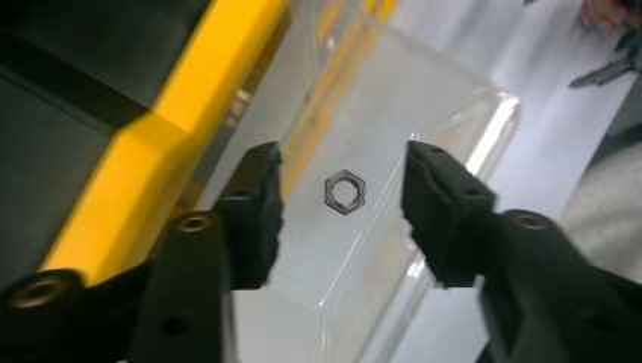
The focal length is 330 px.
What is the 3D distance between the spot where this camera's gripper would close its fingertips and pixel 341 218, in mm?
292

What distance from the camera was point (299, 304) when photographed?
0.400 m

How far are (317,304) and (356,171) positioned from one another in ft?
0.555

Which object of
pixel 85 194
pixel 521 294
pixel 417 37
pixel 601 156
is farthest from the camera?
pixel 601 156

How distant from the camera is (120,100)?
0.301ft

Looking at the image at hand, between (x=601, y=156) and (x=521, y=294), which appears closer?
(x=521, y=294)

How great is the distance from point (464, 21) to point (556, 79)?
131 millimetres

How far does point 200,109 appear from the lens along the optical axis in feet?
0.301

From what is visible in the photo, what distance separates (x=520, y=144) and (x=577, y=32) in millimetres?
151

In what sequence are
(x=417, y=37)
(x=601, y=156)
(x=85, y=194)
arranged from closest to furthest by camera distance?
(x=85, y=194), (x=417, y=37), (x=601, y=156)

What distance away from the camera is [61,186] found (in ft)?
0.279

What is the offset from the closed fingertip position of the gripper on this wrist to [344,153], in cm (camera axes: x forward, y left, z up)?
(28.9, -1.8, 3.6)

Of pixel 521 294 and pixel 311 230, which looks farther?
pixel 311 230

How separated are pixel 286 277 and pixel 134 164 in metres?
0.339

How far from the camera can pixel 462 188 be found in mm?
83

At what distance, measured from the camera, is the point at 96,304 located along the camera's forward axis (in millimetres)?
63

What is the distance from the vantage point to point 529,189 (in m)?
0.394

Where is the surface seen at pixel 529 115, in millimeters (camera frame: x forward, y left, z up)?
(395, -252, 80)

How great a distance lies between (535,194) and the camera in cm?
39.4

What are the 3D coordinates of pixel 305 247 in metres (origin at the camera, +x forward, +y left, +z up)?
(0.401, 0.020, -0.080)

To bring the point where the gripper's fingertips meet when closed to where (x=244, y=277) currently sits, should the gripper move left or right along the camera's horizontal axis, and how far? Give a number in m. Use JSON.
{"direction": "left", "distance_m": 0.031}

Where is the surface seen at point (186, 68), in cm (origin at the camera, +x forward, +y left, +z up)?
(9.2, 3.8, 3.2)

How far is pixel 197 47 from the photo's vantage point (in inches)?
3.61

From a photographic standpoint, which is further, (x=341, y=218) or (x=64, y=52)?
(x=341, y=218)

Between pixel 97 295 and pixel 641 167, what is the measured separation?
575mm

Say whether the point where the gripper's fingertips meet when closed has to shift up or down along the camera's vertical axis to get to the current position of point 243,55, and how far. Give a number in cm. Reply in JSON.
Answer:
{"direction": "up", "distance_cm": 3.8}

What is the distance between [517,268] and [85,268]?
101 millimetres
